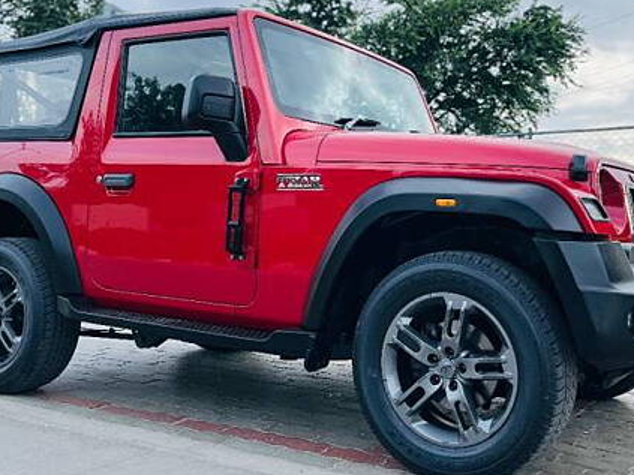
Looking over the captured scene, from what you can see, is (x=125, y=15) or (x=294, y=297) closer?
(x=294, y=297)

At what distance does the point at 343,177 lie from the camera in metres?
3.44

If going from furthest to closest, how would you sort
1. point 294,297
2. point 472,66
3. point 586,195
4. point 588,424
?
point 472,66
point 588,424
point 294,297
point 586,195

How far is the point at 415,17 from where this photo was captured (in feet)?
54.1

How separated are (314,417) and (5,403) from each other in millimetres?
1739

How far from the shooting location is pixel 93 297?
4.39 meters

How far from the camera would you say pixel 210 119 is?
11.6ft

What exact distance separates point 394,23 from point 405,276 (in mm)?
14173

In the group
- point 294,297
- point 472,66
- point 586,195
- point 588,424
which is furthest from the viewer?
point 472,66

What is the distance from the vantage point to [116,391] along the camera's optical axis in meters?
4.89

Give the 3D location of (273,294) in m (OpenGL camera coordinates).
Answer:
(-0.20, -0.26, -3.63)

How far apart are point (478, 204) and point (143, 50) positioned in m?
2.22

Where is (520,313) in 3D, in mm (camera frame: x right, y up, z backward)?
(779, -291, -3020)

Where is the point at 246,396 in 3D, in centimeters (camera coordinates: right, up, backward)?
(-42, -94, -477)

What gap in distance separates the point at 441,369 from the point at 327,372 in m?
2.39

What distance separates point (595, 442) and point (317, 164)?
1943 millimetres

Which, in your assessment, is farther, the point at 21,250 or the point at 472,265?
the point at 21,250

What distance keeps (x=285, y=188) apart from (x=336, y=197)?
267 millimetres

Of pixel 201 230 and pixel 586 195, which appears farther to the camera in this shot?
pixel 201 230

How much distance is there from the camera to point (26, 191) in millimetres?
4554

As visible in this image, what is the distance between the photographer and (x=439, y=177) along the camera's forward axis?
127 inches

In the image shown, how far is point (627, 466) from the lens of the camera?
354cm

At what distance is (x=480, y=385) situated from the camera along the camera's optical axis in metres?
3.28
